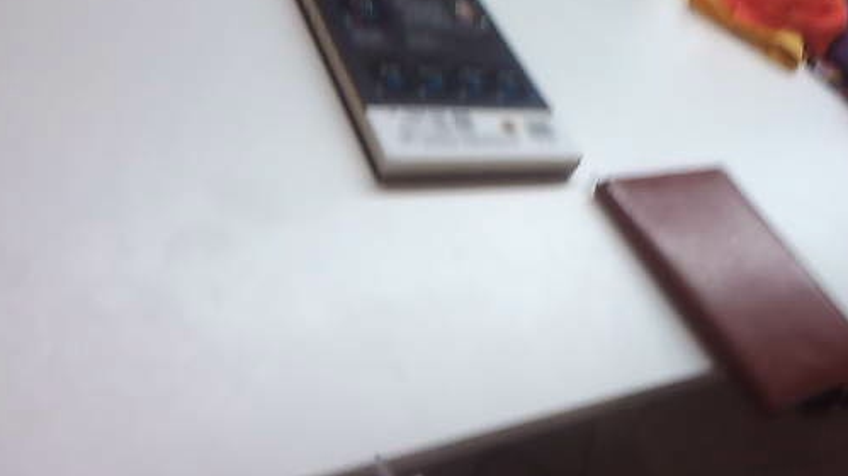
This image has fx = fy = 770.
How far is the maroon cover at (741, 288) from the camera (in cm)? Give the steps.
Real size ≈ 21.3 cm
Endpoints: (644, 177), (829, 389)
Size in the image = sqrt((829 - 644)^2 + (389 - 177)^2) = 281 px
Depth = focal length * real size / size in the image = 770 * 21.3 / 281 = 58.4 cm
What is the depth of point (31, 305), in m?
0.38
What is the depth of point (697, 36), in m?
0.95
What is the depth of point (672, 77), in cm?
84.2
